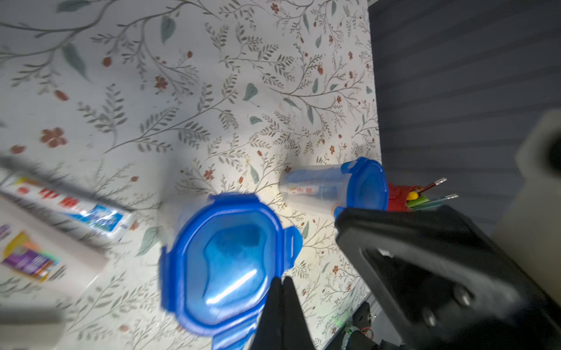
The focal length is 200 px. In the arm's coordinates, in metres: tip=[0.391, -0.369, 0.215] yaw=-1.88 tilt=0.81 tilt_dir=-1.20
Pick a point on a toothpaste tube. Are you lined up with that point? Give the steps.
Toothpaste tube: at (110, 220)
Spot straight below the gripper: (236, 256)
Offset right in the image ≈ -0.069 m
Offset up in the image ≈ 0.008 m
Image right, in the arm's axes = (cos(yaw), sin(yaw)) = (cos(-1.88), sin(-1.88)) = (-0.304, -0.953)
Image up, in the arm's axes = (-sin(yaw), cos(yaw)) = (0.953, -0.304)
Move = offset right · image right + offset up · image up = -0.069 · (-0.304, -0.953) + 0.008 · (0.953, -0.304) = (0.029, 0.063) m
New position = tip + move = (0.391, -0.369) + (0.029, 0.063) = (0.420, -0.306) m
Distance to move = √(0.029² + 0.063²) = 0.069 m
Lined up (within 0.02 m)? 0.069 ≥ 0.02, so no
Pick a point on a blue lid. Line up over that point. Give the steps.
Blue lid: at (234, 248)
Spot straight below the gripper: (236, 256)
Offset right in the image ≈ -0.002 m
Offset up in the image ≈ 0.005 m
Image right, in the arm's axes = (cos(yaw), sin(yaw)) = (cos(-1.88), sin(-1.88)) = (-0.304, -0.953)
Image up, in the arm's axes = (-sin(yaw), cos(yaw)) = (0.953, -0.304)
Move = offset right · image right + offset up · image up = -0.002 · (-0.304, -0.953) + 0.005 · (0.953, -0.304) = (0.005, 0.000) m
New position = tip + move = (0.391, -0.369) + (0.005, 0.000) = (0.396, -0.369) m
Distance to move = √(0.005² + 0.000²) = 0.005 m
Lined up before the move (within 0.02 m)? 0.005 < 0.02, so yes
